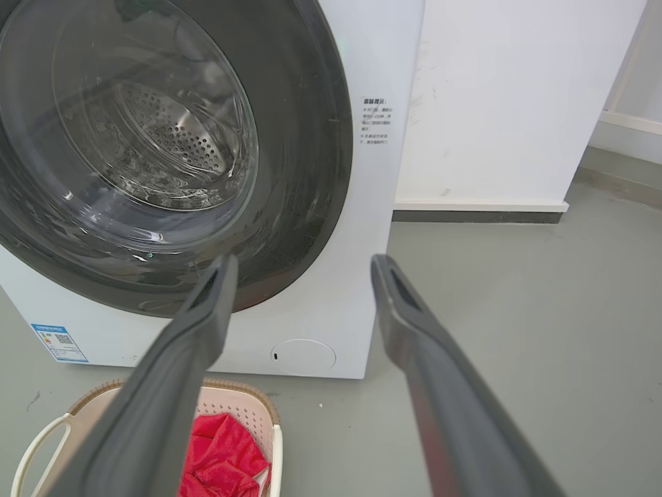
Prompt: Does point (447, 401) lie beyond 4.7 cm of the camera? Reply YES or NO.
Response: YES

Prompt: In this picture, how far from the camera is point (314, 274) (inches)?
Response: 18.7

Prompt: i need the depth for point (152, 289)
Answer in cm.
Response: 45.3

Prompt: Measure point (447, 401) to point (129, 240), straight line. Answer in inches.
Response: 18.9

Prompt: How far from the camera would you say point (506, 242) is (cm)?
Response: 104.5

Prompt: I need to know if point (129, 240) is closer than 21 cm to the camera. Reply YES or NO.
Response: NO

